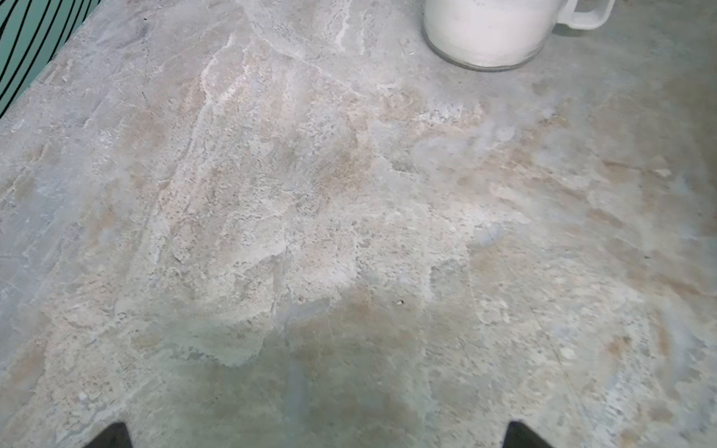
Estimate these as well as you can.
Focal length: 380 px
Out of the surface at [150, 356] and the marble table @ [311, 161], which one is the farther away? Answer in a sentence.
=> The marble table @ [311, 161], it's more distant.
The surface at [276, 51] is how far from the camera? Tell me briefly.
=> 10.4 inches or so.
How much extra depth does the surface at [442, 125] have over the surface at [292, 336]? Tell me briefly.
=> Roughly 2.8 inches farther from the camera.
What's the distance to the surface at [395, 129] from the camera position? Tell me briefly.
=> Close to 9.1 inches.
